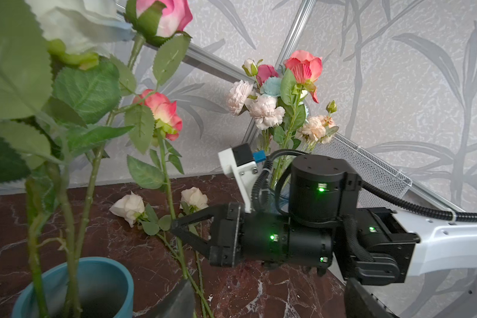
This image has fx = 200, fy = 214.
The off-center distance of the pink rose @ (177, 17) from the gripper centerline is 8.5 centimeters left.
To be aimed dead at the pink rose @ (177, 17), I should move in my camera view up.
The Euclidean distance from the gripper fingertips to the blue vase @ (105, 279) is 19.0 centimeters.
